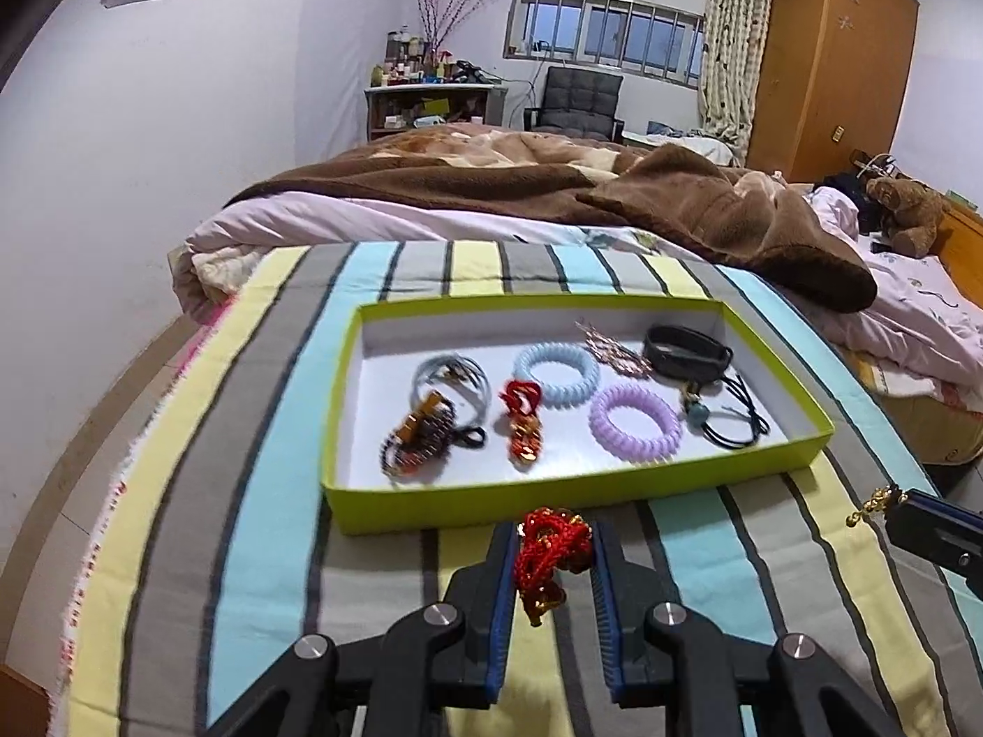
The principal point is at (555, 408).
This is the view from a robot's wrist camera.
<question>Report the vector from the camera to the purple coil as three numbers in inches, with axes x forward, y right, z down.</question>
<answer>(8.8, 1.7, 0.6)</answer>
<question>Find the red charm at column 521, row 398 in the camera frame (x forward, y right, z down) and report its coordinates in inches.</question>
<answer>(9.2, -0.6, -0.5)</answer>
